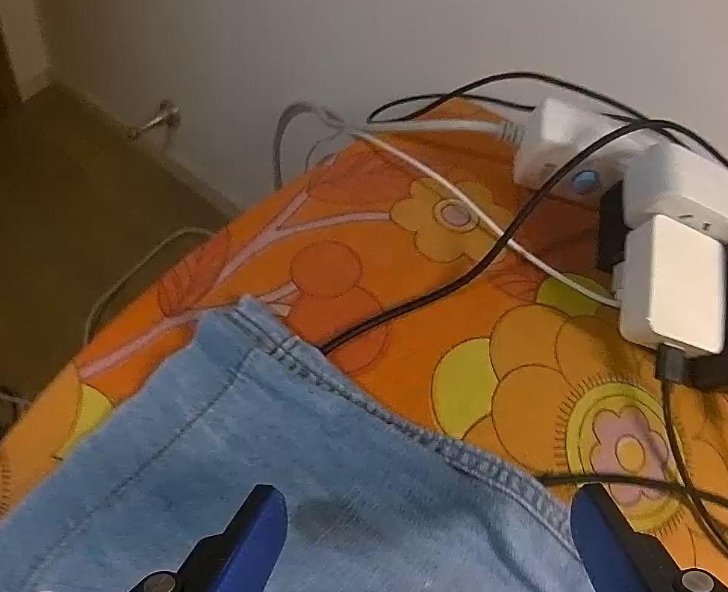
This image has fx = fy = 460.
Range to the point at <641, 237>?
around 17.1 centimeters
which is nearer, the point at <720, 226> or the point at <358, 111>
the point at <720, 226>
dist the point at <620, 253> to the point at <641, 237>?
around 1.6 centimeters
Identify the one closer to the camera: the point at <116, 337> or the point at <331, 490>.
the point at <331, 490>
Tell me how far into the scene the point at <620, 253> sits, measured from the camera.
around 18.6 centimeters
